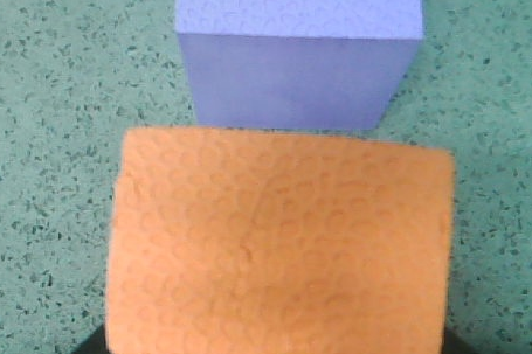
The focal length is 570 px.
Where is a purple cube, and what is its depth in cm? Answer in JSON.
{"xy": [295, 42], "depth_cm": 14.2}
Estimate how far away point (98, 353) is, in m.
0.094
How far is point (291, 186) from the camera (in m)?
0.097
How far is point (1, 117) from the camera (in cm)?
19.7
